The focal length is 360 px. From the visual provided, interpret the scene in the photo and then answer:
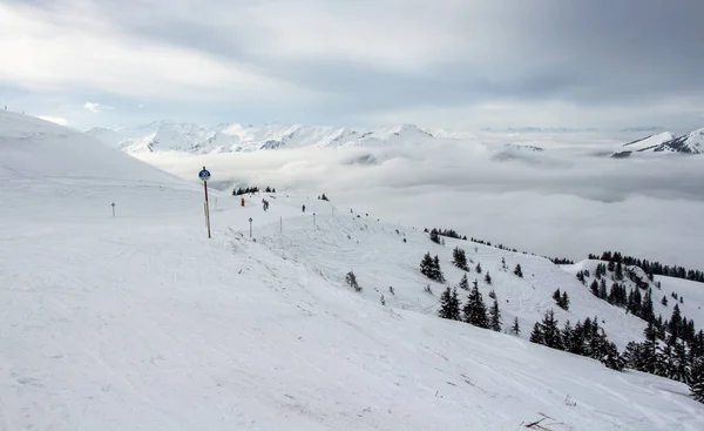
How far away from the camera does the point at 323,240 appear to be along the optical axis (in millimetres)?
54156

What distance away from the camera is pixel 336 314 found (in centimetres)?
1623

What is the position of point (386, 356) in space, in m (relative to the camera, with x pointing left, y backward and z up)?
(-1.23, -12.76, -5.01)

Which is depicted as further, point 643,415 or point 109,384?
point 643,415

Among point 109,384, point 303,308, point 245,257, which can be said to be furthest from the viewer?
point 245,257

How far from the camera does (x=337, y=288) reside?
22.5 metres

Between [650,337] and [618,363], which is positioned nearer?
[618,363]

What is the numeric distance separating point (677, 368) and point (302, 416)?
64.2 m

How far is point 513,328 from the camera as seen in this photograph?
56.7 metres

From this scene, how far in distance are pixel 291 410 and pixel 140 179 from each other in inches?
1912

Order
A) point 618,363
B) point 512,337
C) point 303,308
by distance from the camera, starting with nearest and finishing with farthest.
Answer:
point 303,308 < point 512,337 < point 618,363

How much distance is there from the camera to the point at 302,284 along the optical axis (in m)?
19.3

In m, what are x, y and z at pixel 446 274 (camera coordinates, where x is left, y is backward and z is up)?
(-20.46, -77.69, -12.71)

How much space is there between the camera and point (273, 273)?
19.3m

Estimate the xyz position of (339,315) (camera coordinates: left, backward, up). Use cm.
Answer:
(56, -1627, -452)

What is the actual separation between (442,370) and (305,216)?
1781 inches

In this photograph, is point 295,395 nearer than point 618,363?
Yes

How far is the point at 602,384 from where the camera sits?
19.0m

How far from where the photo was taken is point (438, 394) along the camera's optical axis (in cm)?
1077

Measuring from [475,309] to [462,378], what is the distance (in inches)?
1391

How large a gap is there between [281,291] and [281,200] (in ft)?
200

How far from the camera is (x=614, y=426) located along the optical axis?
1270 cm

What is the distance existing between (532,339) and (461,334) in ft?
98.1
